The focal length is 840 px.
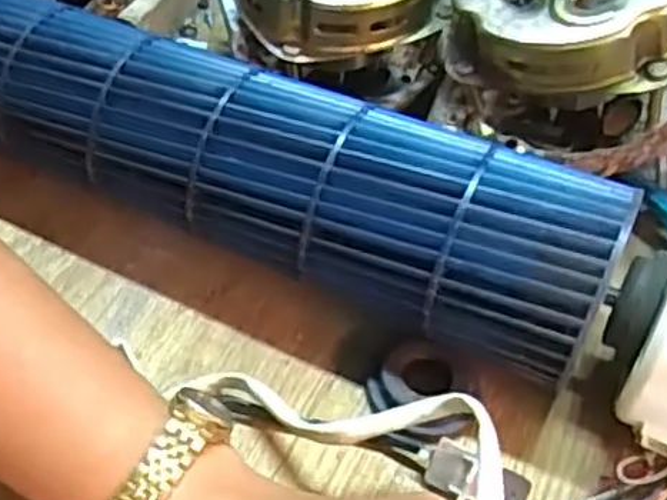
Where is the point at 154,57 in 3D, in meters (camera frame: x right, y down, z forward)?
(-0.085, -0.091, 0.391)

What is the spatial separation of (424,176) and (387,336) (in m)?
0.080

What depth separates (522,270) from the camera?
333mm

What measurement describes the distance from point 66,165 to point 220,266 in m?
0.092

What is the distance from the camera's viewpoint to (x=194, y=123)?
36.9 cm

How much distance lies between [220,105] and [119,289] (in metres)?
0.107

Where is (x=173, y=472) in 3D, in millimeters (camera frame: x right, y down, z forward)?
(-51, 70, 264)

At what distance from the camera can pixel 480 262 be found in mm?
337

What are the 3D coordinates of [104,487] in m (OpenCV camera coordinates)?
(-0.071, 0.073, 0.256)

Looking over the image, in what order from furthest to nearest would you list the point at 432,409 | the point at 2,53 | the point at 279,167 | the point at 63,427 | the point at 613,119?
the point at 613,119, the point at 2,53, the point at 279,167, the point at 432,409, the point at 63,427

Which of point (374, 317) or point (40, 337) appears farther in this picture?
point (374, 317)

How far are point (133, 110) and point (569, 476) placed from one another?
0.797 ft

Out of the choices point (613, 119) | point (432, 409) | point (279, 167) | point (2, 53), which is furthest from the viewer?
point (613, 119)

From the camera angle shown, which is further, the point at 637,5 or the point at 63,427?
the point at 637,5

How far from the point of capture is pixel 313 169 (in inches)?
13.91

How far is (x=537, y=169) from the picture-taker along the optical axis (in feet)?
1.155

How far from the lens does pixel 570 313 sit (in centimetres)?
32.9

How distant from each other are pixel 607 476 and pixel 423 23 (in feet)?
0.772

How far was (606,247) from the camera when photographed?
1.075ft

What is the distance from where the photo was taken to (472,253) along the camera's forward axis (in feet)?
1.108

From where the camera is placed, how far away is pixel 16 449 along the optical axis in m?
0.255

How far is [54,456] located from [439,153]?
0.638 ft

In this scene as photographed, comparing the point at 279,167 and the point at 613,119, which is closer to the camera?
the point at 279,167
